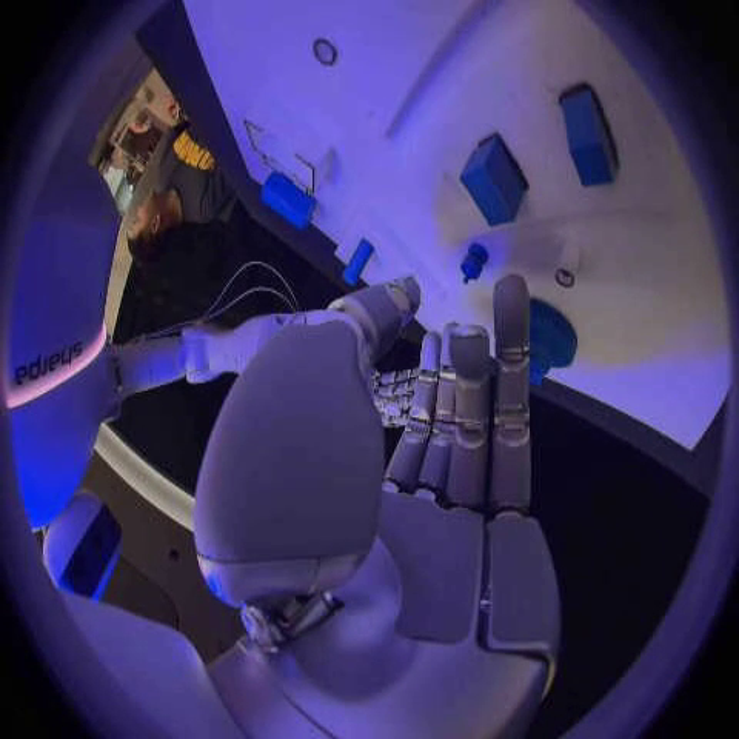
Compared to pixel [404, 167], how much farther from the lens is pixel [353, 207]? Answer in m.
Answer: 0.077 m
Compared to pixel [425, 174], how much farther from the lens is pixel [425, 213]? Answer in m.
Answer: 0.029 m
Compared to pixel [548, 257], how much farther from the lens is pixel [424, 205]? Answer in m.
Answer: 0.038 m
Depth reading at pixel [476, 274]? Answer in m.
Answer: 0.118 m
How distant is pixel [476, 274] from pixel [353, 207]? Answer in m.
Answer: 0.124 m
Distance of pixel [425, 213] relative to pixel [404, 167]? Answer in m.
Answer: 0.031 m
